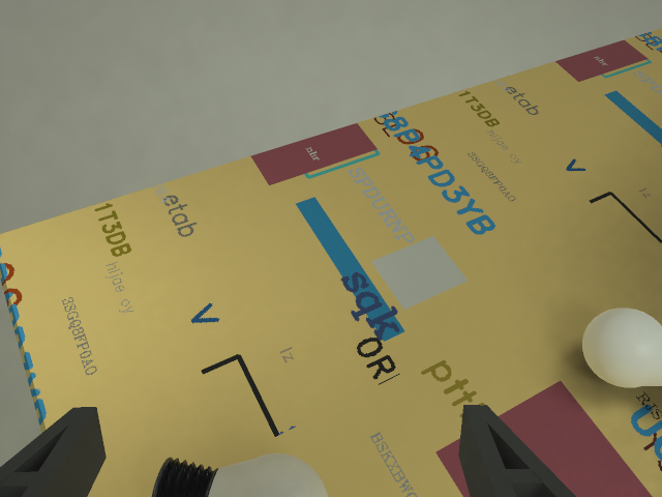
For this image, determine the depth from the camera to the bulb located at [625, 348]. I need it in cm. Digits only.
21.7
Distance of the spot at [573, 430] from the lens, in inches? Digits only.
8.8
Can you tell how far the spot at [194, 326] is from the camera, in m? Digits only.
0.236
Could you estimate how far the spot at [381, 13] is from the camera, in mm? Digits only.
1817
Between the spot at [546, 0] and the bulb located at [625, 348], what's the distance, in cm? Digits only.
204.7
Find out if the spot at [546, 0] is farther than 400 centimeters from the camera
no
